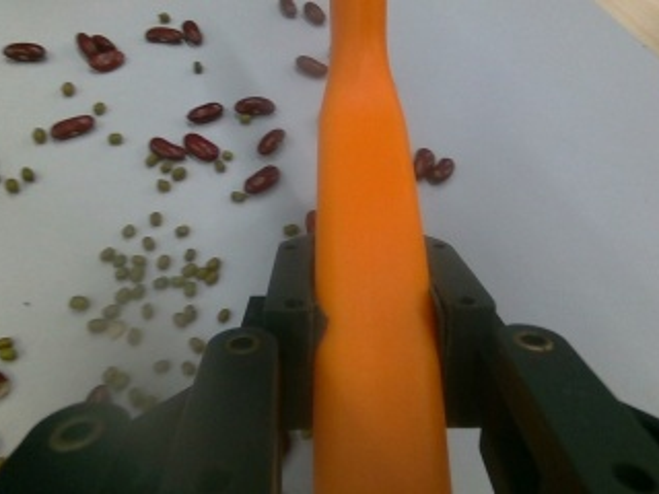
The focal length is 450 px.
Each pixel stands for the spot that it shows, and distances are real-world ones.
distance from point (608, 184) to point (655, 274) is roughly 4 centimeters
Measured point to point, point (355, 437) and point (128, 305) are 10 centimeters apart.
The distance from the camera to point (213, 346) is 7 centimeters.
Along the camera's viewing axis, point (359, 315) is 8 centimeters out.
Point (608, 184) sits 20 centimeters from the camera.
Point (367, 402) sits 7 centimeters from the camera.
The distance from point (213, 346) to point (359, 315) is 3 centimeters.
